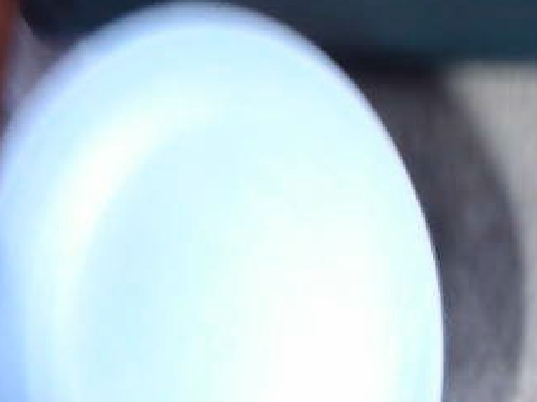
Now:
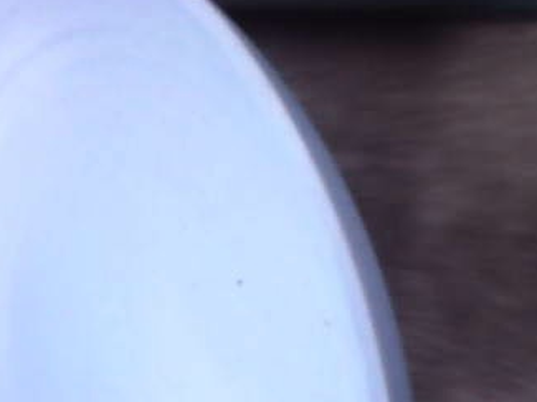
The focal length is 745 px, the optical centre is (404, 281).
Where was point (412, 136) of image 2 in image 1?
[460, 157]
